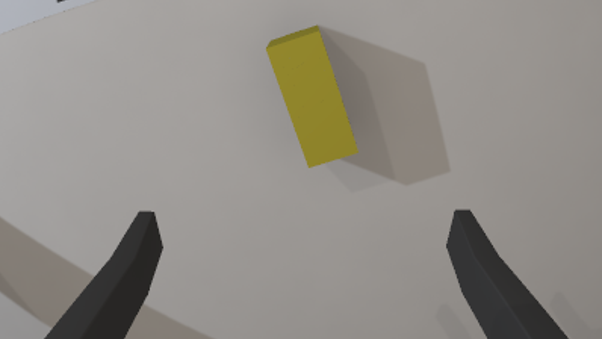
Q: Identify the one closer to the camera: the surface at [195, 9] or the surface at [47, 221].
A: The surface at [195, 9]
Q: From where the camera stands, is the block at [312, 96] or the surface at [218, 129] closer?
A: The block at [312, 96]
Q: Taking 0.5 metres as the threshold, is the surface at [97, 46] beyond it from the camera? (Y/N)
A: N
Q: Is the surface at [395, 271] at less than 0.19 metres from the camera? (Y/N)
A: N
